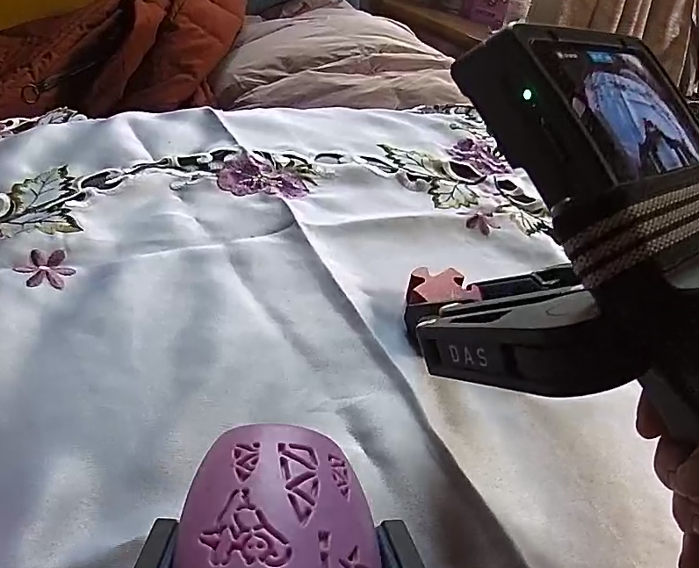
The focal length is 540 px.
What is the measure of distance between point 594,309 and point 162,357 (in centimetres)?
15.6

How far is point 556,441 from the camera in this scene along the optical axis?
215mm

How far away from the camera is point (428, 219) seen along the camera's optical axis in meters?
0.340

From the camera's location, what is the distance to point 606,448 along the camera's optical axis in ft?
0.719

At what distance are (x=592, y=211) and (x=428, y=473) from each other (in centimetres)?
11.2

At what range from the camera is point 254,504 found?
0.094m

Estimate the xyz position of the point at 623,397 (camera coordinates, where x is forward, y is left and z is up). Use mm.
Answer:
(252, -144, -52)

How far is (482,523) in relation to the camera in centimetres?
17.1

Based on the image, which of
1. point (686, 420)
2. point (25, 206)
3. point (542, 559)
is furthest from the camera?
point (25, 206)

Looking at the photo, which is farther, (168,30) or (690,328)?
(168,30)

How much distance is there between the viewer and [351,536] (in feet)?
0.311

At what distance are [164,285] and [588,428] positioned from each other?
0.677 ft

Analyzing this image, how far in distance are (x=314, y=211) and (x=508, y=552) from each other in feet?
0.713

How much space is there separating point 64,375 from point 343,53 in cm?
56.0

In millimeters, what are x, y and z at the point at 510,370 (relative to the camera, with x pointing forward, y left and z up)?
(150, -47, -23)

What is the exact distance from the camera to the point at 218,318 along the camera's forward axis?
22.7cm

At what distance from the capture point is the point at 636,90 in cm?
14.2

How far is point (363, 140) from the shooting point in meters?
0.431

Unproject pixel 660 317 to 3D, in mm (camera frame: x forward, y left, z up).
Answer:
(113, -74, -4)

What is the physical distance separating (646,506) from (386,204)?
0.236m

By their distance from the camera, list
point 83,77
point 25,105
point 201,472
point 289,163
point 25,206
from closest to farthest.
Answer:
point 201,472 < point 25,206 < point 289,163 < point 25,105 < point 83,77
